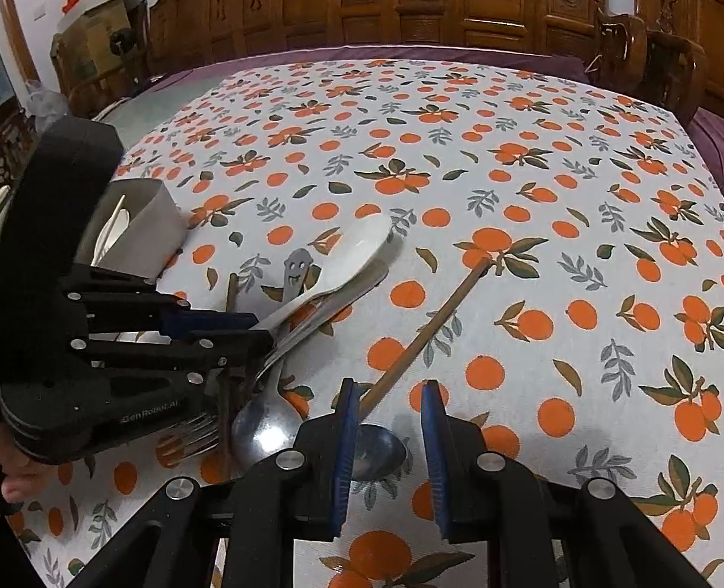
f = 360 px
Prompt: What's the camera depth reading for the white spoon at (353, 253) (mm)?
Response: 245 mm

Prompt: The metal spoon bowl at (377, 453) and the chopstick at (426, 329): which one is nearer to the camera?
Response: The metal spoon bowl

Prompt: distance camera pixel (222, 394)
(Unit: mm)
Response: 189 mm

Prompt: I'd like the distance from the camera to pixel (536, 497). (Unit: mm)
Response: 61 mm

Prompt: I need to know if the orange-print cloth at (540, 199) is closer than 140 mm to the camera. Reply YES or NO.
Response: NO

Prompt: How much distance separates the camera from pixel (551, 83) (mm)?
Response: 432 mm

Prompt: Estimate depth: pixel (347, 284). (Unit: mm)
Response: 233 mm

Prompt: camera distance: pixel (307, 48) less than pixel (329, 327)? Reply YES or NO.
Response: NO

